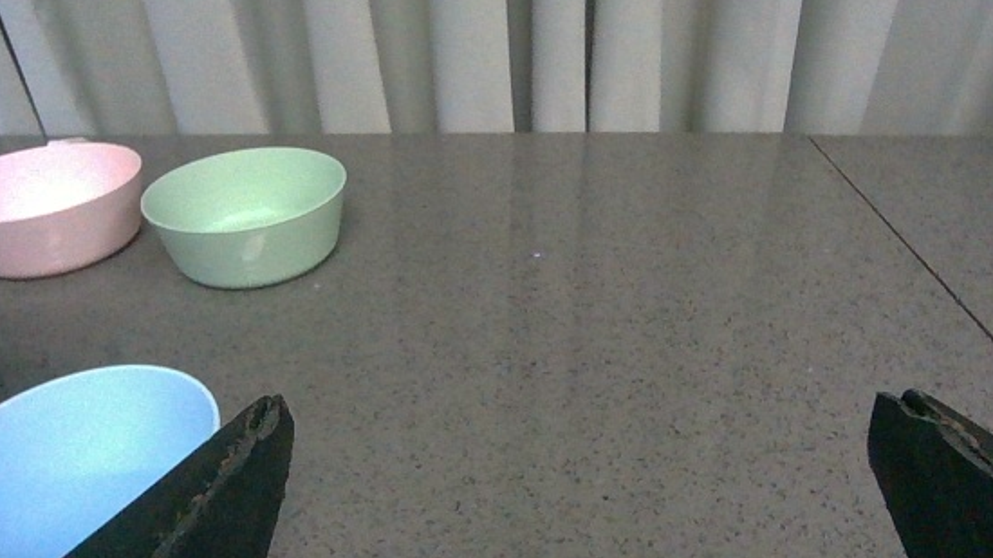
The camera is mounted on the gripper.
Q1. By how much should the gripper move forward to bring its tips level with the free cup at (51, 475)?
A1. 8 cm or so.

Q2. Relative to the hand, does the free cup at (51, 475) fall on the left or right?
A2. Left, as far as I can tell.

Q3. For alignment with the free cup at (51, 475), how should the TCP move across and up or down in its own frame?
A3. It's 15 cm to the left and 11 cm down in the gripper's frame.

